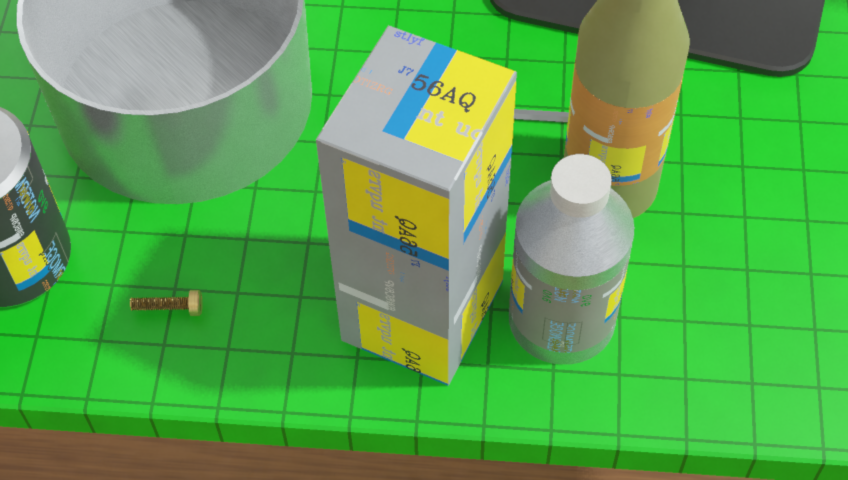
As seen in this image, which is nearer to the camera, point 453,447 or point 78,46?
point 453,447

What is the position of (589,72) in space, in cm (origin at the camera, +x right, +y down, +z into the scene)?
(8.9, -9.0, 78.9)

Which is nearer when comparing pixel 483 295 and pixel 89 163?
pixel 483 295

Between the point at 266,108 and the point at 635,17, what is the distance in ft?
0.77

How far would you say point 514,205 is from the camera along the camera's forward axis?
0.90 m

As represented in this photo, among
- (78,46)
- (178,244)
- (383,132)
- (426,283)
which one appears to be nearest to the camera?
(383,132)

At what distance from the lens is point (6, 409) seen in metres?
0.83

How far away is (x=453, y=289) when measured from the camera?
2.464 ft

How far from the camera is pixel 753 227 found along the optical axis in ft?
2.92

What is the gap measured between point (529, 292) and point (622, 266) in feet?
0.17

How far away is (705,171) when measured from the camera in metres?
0.91

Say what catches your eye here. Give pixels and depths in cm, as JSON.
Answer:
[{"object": "bottle", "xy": [569, 263], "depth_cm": 75.4}, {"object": "box", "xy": [418, 200], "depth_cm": 68.4}]

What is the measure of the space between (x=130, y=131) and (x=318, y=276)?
0.458ft

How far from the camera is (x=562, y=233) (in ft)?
2.45

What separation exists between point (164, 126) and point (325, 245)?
0.12 metres

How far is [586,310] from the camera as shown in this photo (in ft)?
2.59

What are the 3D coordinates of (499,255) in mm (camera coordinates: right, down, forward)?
(43, 9, 831)

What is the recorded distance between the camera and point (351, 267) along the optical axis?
0.77m
